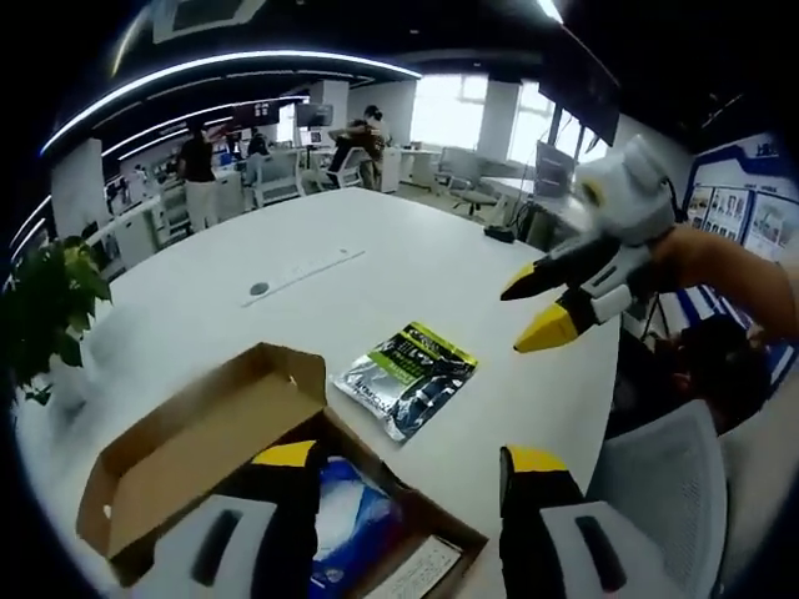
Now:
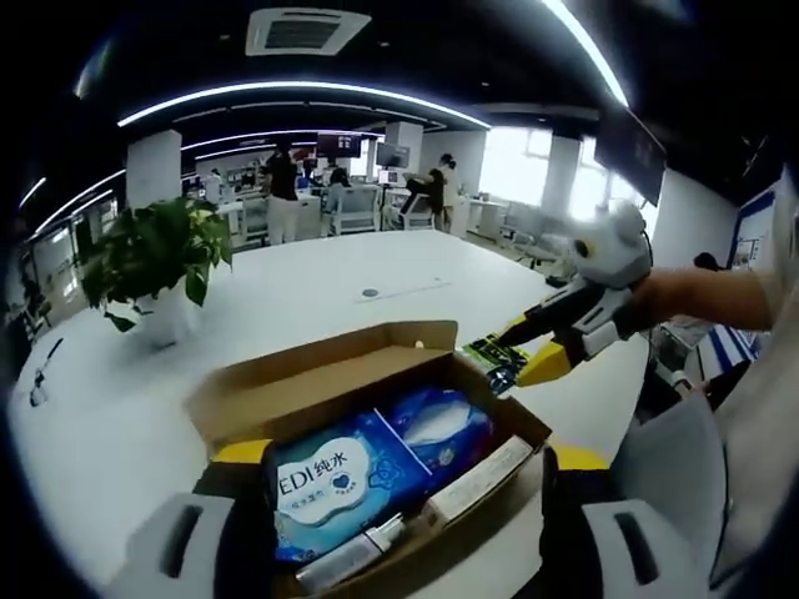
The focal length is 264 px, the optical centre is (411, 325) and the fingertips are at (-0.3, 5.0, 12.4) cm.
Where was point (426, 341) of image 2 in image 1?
[297, 379]
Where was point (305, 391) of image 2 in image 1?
[179, 471]
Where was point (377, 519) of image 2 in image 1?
out of view
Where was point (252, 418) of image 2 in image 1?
[139, 519]
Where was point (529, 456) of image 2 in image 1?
[456, 564]
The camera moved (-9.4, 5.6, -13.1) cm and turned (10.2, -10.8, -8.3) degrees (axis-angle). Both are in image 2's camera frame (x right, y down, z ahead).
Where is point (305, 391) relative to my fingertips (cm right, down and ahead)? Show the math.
Match in image 1: (179, 471)
Lens distortion: too large to triangulate
Depth by eye ≈ 27.4 cm
Right of the camera ≈ -12.0 cm
Down from the camera ≈ 7.4 cm
From the fingertips = (right, down, depth) − fingertips = (-12.0, 7.4, 27.4) − (-0.3, 5.0, 12.4) = (-11.7, 2.4, 15.0) cm
Would the fingertips close on that exact spot? no
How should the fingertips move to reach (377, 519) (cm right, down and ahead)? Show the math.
Match in image 1: out of view, so can't triangulate
Depth by eye ≈ 18.3 cm
Right of the camera ≈ -3.0 cm
Down from the camera ≈ 16.9 cm
From the fingertips = (right, down, depth) − fingertips = (-3.0, 16.9, 18.3) − (-0.3, 5.0, 12.4) = (-2.7, 11.9, 5.9) cm
Would the fingertips close on that exact spot? no
